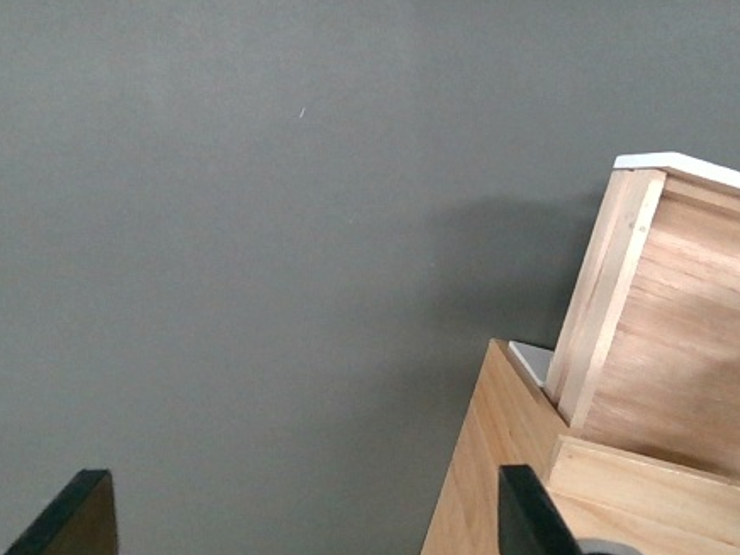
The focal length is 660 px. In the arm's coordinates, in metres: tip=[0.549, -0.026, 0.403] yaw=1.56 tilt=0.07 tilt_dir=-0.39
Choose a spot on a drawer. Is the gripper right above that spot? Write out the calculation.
Drawer: pixel (728, 338)
Where the gripper would land: (351, 262)
Offset right in the image ≈ 0.266 m
Offset up in the image ≈ -0.041 m
Image right, in the arm's axes = (cos(yaw), sin(yaw)) = (cos(1.56), sin(1.56)) = (0.011, 1.000)
Image up, in the arm's axes = (-sin(yaw), cos(yaw)) = (-1.000, 0.011)
Move = offset right × image right + offset up × image up = 0.266 × (0.011, 1.000) + (-0.041) × (-1.000, 0.011) = (0.044, 0.266) m
Goal = tip + move = (0.549, -0.026) + (0.044, 0.266) = (0.593, 0.240) m
Length of the move = √(0.044² + 0.266²) = 0.270 m
Lined up (within 0.02 m)? 0.270 ≥ 0.02, so no
